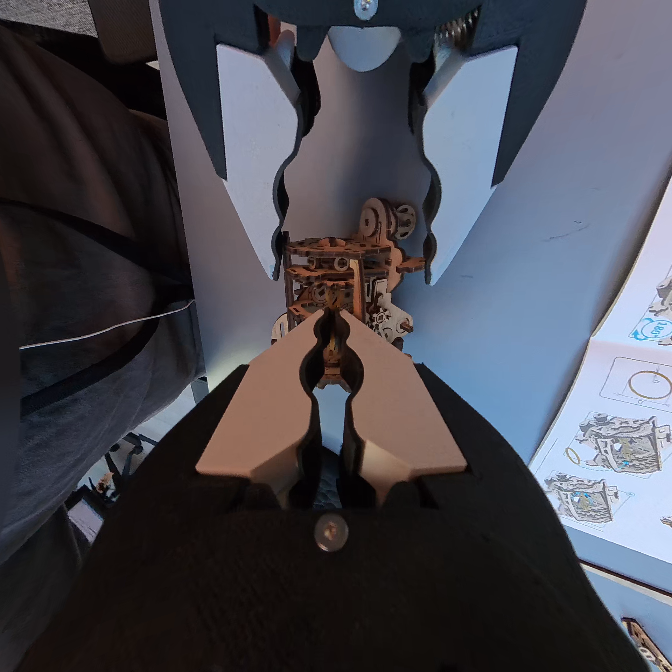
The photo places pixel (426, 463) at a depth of 2.6 inches.
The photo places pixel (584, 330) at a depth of 6.4 inches.
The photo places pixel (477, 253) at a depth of 6.6 inches.
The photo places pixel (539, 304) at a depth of 6.6 inches.
